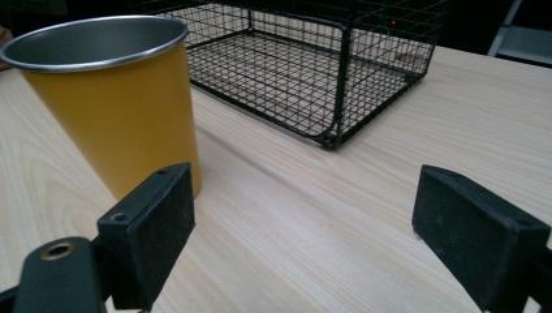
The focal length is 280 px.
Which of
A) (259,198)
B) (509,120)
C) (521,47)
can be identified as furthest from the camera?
(521,47)

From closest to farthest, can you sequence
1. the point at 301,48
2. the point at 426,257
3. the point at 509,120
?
the point at 426,257, the point at 509,120, the point at 301,48

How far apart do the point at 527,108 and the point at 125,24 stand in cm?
38.4

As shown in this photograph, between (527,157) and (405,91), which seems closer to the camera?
(527,157)

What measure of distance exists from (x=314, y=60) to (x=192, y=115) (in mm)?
272

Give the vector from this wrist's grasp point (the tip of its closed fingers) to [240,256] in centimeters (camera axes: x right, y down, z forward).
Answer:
(-3.0, 5.4, 5.9)

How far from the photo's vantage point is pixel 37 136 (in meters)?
0.274

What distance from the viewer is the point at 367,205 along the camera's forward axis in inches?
7.89

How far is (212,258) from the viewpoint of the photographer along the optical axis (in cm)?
17.1

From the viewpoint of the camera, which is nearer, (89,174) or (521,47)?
(89,174)

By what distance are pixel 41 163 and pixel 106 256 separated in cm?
24.7

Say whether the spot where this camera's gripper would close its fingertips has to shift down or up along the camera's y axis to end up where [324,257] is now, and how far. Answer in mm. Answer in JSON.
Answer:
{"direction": "down", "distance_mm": 54}

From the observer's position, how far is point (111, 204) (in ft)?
0.674

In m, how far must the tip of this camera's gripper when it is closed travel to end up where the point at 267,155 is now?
0.134

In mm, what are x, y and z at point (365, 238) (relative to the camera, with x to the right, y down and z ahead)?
(57, 52, 180)

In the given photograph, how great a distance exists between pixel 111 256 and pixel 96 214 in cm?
16.5

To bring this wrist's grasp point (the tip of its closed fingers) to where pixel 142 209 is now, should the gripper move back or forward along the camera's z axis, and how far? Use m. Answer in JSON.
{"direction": "back", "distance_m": 0.048}

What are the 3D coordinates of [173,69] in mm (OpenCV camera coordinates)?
(-52, -44, 144)

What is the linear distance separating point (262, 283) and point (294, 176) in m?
0.089

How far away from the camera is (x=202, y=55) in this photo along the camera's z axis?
43.0cm

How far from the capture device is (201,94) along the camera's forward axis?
337 mm

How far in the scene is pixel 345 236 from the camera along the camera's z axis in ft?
0.593

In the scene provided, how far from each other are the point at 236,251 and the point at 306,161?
0.323 feet

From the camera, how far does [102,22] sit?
0.177 meters

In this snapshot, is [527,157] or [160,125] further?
[527,157]

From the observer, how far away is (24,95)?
34.0 cm

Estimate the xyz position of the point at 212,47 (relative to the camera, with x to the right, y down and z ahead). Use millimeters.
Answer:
(-101, -175, 455)
